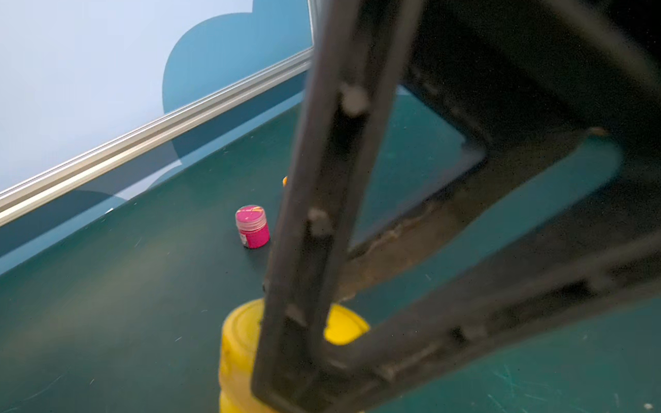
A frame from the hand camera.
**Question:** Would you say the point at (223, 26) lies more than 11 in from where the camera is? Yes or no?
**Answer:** yes

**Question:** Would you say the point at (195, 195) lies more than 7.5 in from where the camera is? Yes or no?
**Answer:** yes

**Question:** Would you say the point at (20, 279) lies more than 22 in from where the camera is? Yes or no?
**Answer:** no

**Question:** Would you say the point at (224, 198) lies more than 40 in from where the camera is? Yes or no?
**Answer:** no

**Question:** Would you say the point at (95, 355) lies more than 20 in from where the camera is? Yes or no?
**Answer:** no

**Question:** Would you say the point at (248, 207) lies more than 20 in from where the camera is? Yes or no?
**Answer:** no

